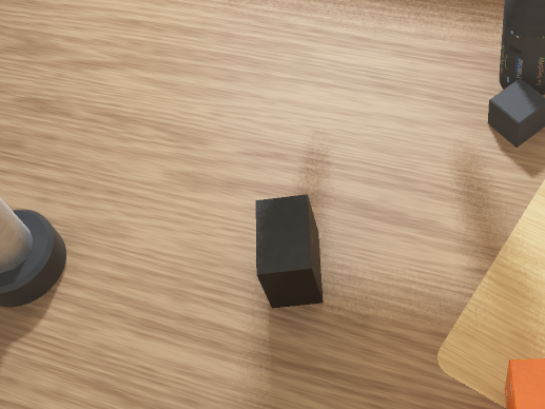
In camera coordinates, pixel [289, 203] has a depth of 0.632 m.
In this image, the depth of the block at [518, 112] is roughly 0.667 m.
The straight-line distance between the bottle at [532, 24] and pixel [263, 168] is 0.264 m.
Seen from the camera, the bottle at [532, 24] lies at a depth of 0.636 m.
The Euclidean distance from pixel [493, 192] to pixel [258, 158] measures 0.213 m.
